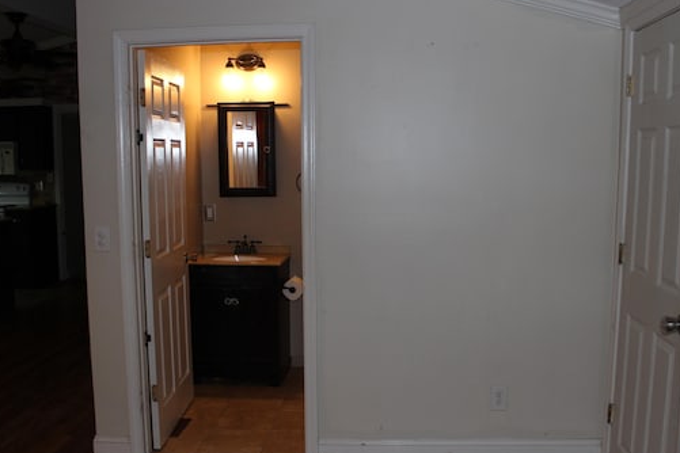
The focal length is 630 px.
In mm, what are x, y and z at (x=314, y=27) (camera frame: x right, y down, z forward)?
(-117, -910, 2904)

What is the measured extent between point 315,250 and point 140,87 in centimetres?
115

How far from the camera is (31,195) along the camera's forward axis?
314 inches

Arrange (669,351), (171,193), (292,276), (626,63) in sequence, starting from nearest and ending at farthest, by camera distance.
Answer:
(669,351)
(626,63)
(171,193)
(292,276)

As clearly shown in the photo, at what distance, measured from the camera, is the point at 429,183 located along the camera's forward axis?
116 inches

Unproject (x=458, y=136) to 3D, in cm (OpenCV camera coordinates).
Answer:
(55, -42, 292)

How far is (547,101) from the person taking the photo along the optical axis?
9.41 ft

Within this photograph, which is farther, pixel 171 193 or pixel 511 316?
pixel 171 193

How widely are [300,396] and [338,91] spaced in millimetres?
2066

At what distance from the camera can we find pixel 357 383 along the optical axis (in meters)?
3.05

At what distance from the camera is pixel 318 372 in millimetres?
3052

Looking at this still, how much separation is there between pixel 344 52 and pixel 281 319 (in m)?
2.04

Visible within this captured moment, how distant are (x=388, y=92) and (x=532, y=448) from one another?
6.05ft

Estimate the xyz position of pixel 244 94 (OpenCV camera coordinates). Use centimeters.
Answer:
(-66, -91, 439)

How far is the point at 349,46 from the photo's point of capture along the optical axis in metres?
2.91

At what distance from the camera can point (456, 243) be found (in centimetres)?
296

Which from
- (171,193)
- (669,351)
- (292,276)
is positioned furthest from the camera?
(292,276)

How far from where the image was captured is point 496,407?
9.90 ft

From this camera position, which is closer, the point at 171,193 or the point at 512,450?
the point at 512,450

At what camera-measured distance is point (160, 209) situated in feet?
11.1

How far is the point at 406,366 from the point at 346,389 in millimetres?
315

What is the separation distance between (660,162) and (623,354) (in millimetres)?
897

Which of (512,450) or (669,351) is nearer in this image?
(669,351)
